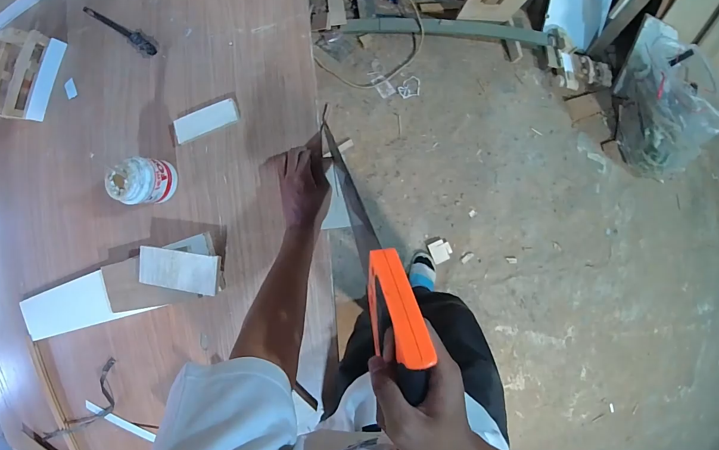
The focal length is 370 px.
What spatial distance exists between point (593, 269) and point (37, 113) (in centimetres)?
201.9

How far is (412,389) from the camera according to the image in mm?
248

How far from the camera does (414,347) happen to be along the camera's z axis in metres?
0.23

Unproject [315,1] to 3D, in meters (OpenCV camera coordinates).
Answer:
(-0.144, -0.928, 1.299)

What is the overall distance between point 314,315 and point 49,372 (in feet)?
2.41

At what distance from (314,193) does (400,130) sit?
902mm

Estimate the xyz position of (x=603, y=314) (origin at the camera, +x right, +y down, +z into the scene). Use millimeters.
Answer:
(1194, 375, 1443)

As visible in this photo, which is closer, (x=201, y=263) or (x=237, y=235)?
(x=201, y=263)

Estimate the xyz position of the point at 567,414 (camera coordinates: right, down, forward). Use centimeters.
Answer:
(110.9, 90.5, 148.0)

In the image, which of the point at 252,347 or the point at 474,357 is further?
the point at 474,357

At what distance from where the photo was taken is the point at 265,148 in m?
0.60

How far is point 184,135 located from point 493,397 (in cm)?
71.5

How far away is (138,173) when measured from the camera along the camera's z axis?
484mm

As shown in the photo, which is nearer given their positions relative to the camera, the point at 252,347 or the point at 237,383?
the point at 237,383

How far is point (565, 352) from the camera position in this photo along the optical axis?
1.44 m

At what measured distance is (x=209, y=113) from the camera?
580 mm

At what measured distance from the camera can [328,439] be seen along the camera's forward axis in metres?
0.32

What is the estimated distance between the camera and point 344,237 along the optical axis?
135.8 centimetres

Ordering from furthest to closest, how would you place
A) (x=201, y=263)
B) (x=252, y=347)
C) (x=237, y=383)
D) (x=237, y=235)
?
1. (x=237, y=235)
2. (x=201, y=263)
3. (x=252, y=347)
4. (x=237, y=383)

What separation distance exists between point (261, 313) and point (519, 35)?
1456 millimetres

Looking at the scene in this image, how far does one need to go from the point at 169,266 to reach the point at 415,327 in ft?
1.56

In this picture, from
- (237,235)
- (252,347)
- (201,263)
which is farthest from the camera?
(237,235)

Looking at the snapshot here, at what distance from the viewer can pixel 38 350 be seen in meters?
0.62
